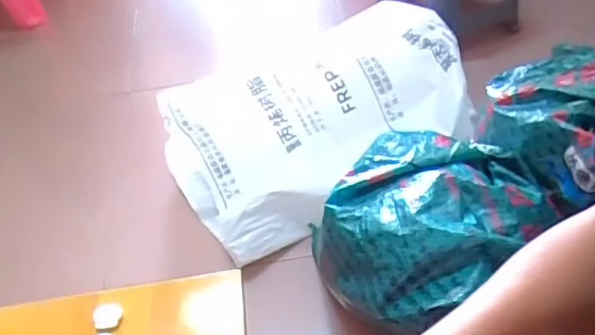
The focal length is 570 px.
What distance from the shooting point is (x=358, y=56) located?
117.9 centimetres

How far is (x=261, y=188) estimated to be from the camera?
1157 mm

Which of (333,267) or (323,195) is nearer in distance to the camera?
(333,267)

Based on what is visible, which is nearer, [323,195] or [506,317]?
[506,317]

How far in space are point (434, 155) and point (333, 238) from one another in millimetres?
201

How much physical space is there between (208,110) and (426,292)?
0.649 meters

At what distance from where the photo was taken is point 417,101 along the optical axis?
1166 mm

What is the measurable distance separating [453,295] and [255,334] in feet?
1.436

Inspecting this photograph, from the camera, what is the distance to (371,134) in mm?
1180

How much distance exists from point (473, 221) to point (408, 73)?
1.671 feet

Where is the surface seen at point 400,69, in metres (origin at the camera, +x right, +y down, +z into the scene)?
(0.220, -0.205, 1.193)

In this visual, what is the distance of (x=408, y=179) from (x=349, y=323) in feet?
0.904

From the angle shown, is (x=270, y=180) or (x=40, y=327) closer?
(x=40, y=327)

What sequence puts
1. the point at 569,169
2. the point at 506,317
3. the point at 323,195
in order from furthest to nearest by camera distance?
1. the point at 323,195
2. the point at 569,169
3. the point at 506,317

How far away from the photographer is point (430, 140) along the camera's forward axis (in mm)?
881

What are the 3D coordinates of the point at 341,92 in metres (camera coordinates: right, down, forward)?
(0.094, -0.153, 1.175)

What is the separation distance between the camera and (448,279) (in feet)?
2.409

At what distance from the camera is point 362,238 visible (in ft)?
2.620

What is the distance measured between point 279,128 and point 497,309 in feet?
2.863

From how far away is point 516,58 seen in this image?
60.66 inches

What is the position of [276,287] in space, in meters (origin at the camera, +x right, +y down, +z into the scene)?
(-0.038, 0.228, 1.069)

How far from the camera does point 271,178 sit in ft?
3.828

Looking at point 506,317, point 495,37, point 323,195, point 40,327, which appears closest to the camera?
point 506,317
